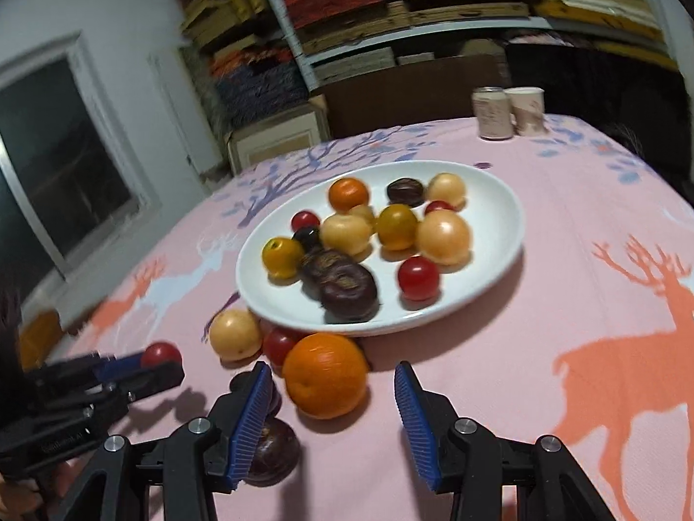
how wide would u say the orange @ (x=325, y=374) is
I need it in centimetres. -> approximately 4.6 cm
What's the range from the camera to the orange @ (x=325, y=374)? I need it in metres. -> approximately 0.145 m
